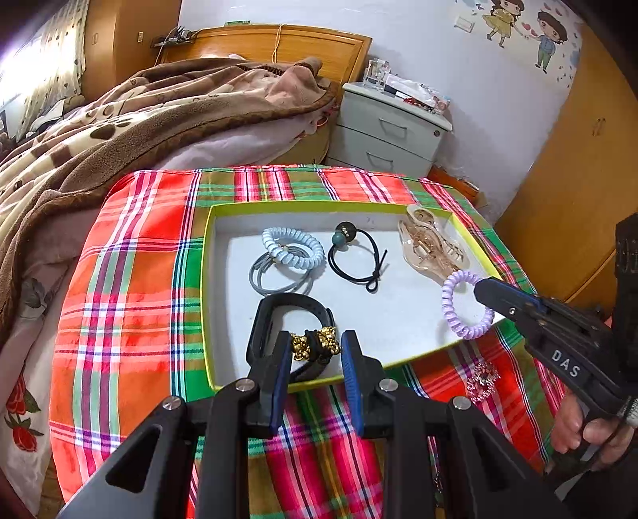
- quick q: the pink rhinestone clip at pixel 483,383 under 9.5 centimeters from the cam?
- no
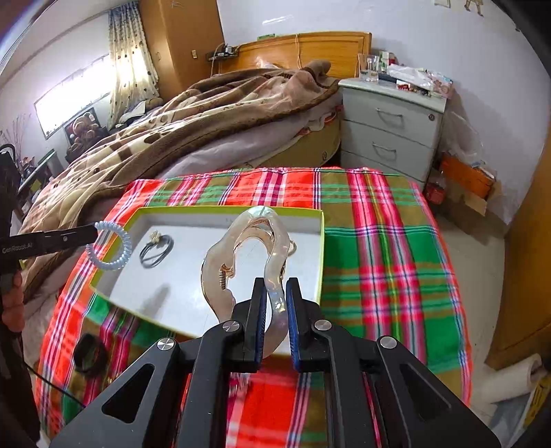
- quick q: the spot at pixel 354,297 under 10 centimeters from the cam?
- no
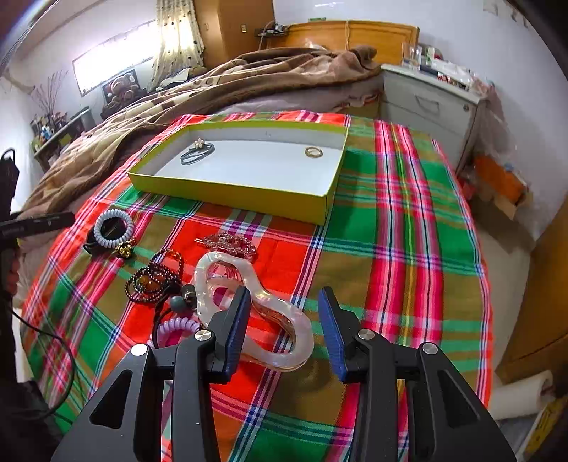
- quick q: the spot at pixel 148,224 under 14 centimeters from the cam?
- no
